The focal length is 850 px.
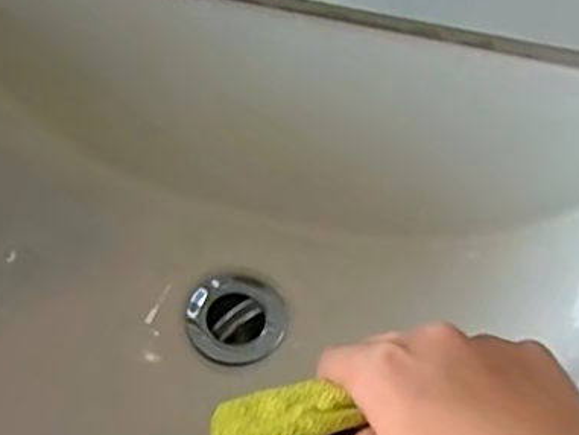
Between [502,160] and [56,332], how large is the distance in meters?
0.270

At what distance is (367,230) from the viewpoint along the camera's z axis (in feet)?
1.734

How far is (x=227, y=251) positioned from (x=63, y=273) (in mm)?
114

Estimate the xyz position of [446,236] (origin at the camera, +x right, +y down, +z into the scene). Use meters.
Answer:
(0.093, 0.013, 0.521)

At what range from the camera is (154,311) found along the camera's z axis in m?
0.466

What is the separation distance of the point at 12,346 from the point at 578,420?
0.258m

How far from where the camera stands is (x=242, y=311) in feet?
1.609

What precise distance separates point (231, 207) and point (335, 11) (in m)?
0.138

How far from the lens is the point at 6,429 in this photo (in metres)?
0.392

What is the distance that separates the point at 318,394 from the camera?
0.332 m

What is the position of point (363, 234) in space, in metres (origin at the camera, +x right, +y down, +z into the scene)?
(0.045, 0.012, 0.529)

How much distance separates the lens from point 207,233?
1.685ft

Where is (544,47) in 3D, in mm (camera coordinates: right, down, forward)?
(122, -79, 430)

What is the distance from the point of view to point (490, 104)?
502mm

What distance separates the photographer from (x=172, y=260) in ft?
1.649

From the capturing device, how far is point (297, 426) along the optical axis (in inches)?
12.65
